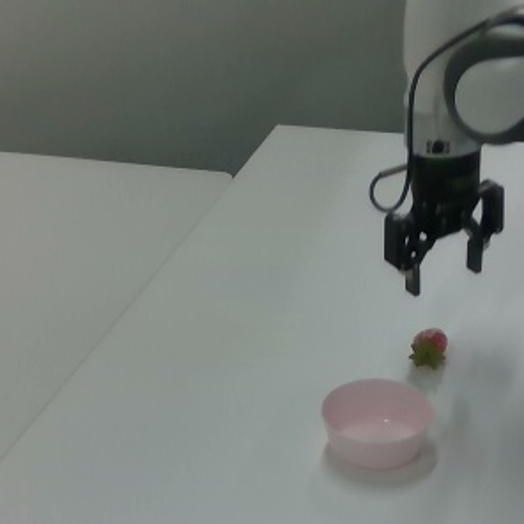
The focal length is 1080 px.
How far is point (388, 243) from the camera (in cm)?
121.1
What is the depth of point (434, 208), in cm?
118.8
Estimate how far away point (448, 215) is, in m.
1.20
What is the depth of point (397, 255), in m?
1.20
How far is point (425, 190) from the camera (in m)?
1.17
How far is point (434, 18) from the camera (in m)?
1.05
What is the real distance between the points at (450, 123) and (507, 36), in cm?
14.0
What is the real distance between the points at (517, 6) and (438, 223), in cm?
24.5
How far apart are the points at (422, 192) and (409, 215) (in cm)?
2.9
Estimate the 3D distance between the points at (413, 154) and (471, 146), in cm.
7.0
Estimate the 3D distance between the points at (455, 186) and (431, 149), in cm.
5.3
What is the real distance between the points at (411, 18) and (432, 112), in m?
0.10
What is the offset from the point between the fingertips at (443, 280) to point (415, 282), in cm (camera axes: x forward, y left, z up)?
-2.9, 3.9, -0.6
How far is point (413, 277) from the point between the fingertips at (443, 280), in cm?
5.2
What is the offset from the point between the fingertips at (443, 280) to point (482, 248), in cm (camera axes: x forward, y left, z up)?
-1.5, -4.2, 3.5
